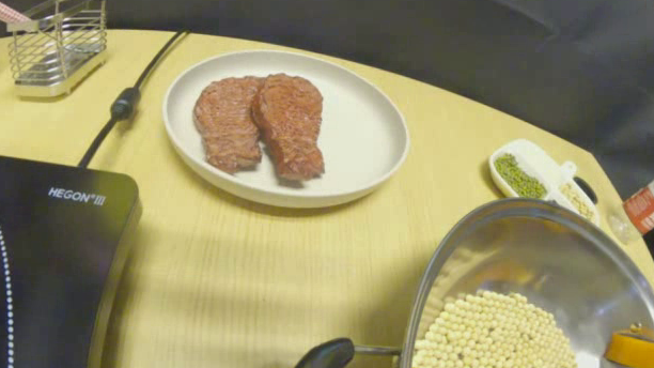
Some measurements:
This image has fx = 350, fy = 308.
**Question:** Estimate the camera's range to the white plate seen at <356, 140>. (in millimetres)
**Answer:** 326 mm

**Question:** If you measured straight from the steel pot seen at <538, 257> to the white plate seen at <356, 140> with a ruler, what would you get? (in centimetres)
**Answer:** 20.4 cm

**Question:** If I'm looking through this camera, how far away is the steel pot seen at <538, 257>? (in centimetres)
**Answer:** 23.2 cm

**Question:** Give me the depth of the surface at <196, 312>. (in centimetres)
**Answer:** 17.8 cm

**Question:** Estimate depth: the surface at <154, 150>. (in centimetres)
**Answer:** 26.2 cm

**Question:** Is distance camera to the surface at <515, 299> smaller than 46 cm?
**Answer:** Yes

